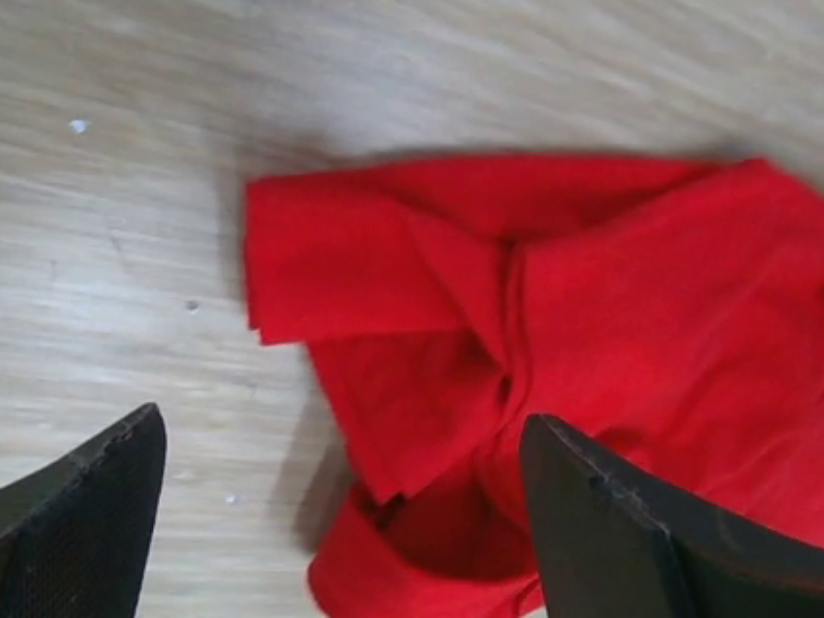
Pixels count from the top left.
Robot, how far forward along the tool axis is the red cloth at pixel (766, 341) from your fingertips? (in cm) No need to be exact.
10
right shift needed to reach the red cloth at pixel (766, 341)?
Yes
